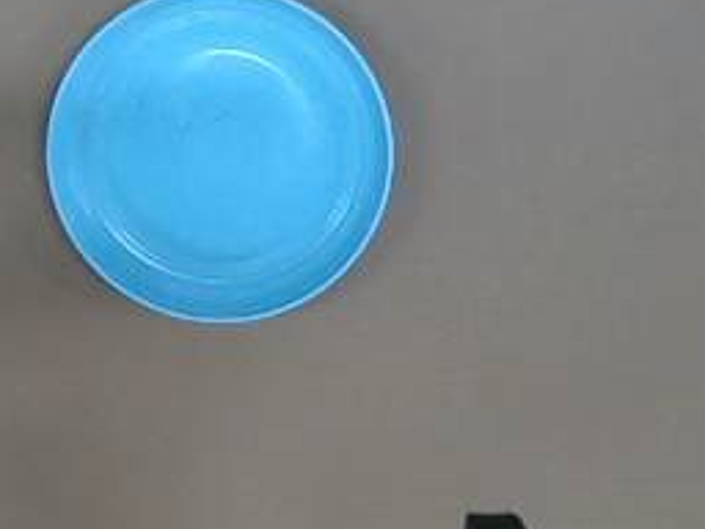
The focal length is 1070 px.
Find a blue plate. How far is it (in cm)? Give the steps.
Location: (218, 150)
Edges: (48, 152), (392, 152)
Size in the image = 392 − 48 = 344 px
Real size ≈ 19.7 cm
Depth = focal length × real size ÷ size in the image = 1070 × 19.7 ÷ 344 = 61.3 cm
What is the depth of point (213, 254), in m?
0.64
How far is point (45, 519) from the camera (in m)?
0.68
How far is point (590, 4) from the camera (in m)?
0.61
